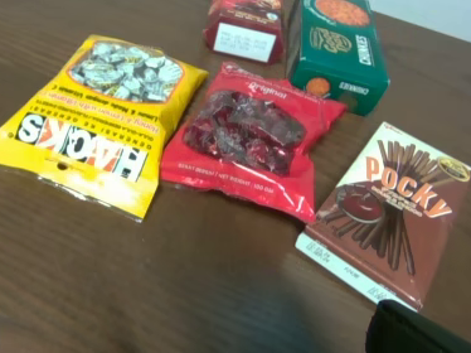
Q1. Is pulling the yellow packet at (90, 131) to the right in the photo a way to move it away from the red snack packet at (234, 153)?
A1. no

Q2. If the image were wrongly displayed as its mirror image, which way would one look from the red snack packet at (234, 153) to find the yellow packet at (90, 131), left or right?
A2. right

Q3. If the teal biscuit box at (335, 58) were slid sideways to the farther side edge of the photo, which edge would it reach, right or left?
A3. left

